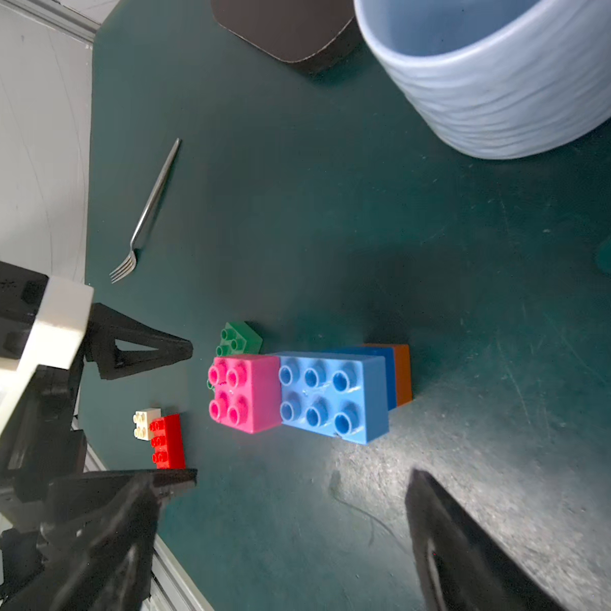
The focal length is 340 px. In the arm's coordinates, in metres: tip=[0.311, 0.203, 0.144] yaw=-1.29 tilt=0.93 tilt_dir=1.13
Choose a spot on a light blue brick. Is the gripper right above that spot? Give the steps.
Light blue brick: pixel (337, 385)
Spot straight below the gripper: (448, 418)
Error right in the picture ≈ -0.016 m
Error up in the picture ≈ 0.022 m
Picture right, in the arm's axes = (cos(yaw), sin(yaw)) = (cos(-1.29), sin(-1.29)) = (0.277, -0.961)
Picture up, in the arm's axes = (-sin(yaw), cos(yaw)) = (0.961, 0.277)
Move = error right × picture right + error up × picture up = -0.016 × (0.277, -0.961) + 0.022 × (0.961, 0.277) = (0.017, 0.021) m
Goal = tip + move = (0.311, 0.203) + (0.017, 0.021) = (0.328, 0.224) m
Distance to move = √(0.017² + 0.021²) = 0.027 m
Lined up (within 0.02 m)? 0.027 ≥ 0.02, so no
